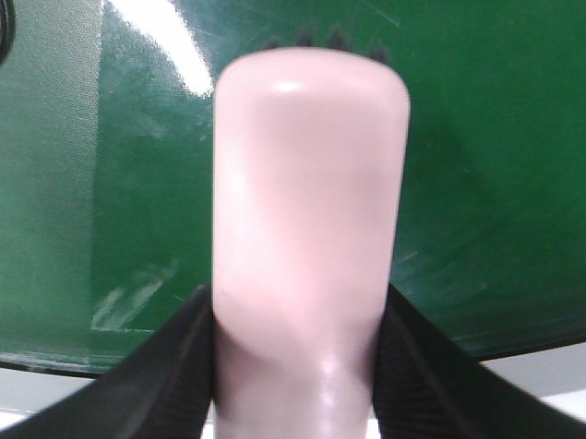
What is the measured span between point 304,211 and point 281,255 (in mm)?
11

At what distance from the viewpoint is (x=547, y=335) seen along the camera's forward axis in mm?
245

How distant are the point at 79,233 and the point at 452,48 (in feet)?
0.680

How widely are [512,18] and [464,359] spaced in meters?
0.178

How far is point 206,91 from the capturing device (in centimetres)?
21.8

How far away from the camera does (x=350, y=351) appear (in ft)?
0.278

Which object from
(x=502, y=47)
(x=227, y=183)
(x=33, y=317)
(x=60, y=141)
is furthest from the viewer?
(x=33, y=317)

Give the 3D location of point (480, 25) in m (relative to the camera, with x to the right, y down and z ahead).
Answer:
(0.084, -0.088, 0.204)

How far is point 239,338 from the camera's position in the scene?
0.104 meters

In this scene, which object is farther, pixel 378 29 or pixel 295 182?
pixel 378 29

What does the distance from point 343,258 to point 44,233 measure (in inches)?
7.99

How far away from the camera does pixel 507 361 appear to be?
9.52 inches

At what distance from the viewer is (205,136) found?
225mm

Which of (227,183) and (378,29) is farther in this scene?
(378,29)

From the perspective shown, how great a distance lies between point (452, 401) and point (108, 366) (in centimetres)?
24.3

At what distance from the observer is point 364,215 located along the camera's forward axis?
9.8 cm

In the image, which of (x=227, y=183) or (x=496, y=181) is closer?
(x=227, y=183)

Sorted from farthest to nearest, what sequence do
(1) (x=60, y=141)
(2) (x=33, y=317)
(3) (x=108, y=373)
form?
(2) (x=33, y=317) > (1) (x=60, y=141) > (3) (x=108, y=373)

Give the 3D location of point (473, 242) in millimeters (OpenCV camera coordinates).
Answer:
(93, 12, 236)

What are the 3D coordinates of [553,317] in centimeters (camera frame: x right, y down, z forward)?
(13.8, 5.2, 24.6)

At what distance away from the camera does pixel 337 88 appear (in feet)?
0.291

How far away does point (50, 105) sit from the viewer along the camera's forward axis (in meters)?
0.224

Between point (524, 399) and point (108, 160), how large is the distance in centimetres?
21.1
